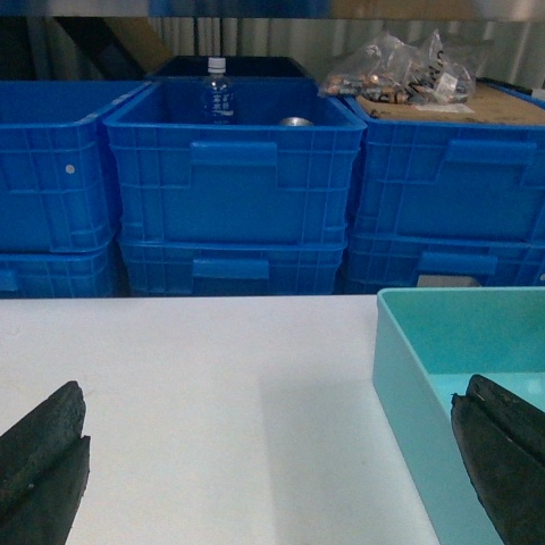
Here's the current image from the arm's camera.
Tell me the along-axis distance from the gripper's tips to the turquoise blue box @ [521, 337]. It's 0.282 metres.
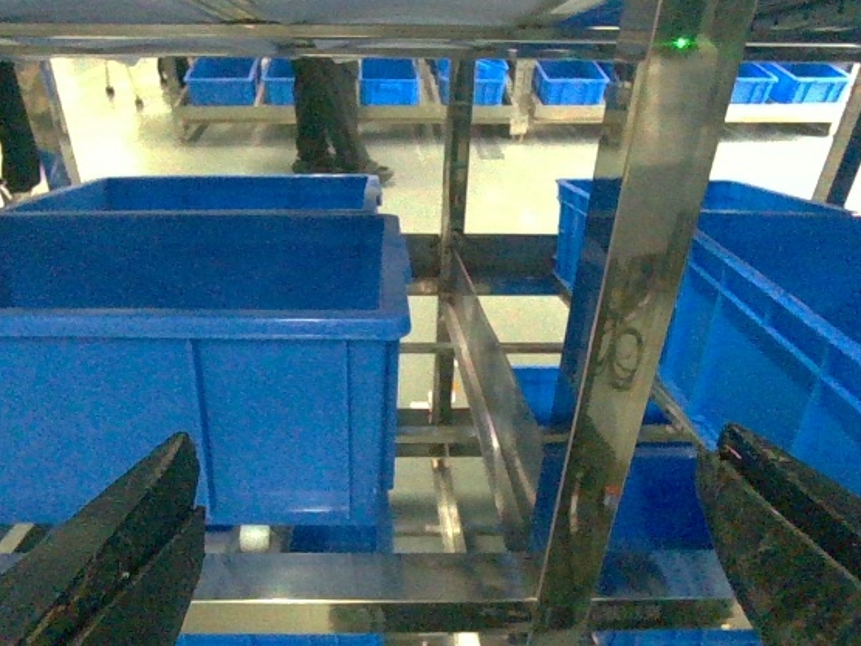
Tell me the along-axis distance from the gripper's tips to the blue box @ [62, 341]. It's 0.262 metres.
